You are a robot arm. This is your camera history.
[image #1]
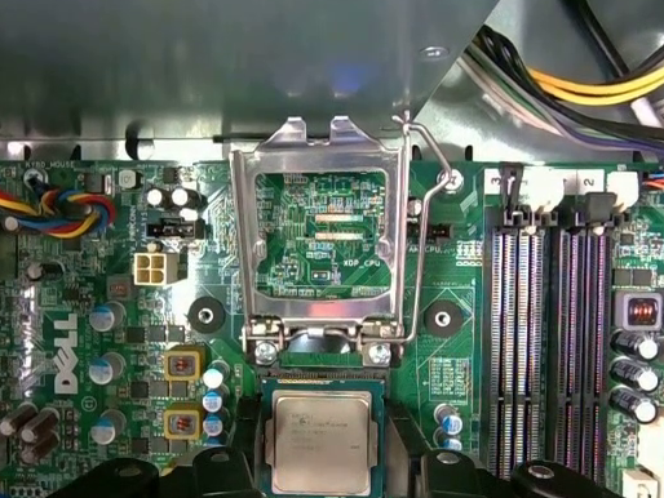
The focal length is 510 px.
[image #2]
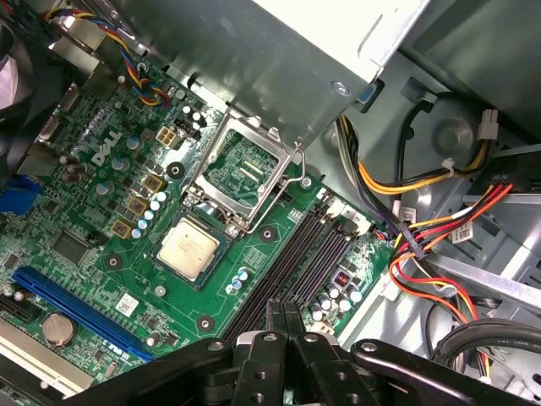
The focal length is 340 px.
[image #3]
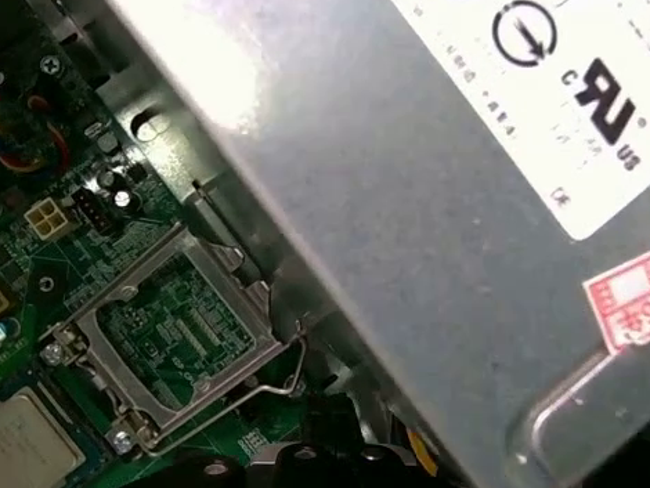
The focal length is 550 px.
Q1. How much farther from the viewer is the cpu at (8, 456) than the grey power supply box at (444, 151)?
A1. 120 mm more distance.

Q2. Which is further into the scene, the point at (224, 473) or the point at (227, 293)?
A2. The point at (227, 293) is further.

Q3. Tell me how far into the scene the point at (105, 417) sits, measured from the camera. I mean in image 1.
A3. Maybe 156 mm.

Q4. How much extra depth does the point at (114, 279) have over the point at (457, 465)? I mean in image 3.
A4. About 114 mm.

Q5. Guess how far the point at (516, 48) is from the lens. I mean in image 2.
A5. Somewhere near 169 mm.

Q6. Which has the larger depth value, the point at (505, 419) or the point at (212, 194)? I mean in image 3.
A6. That's the point at (212, 194).

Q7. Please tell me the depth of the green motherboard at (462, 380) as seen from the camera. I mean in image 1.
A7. 163 mm or so.

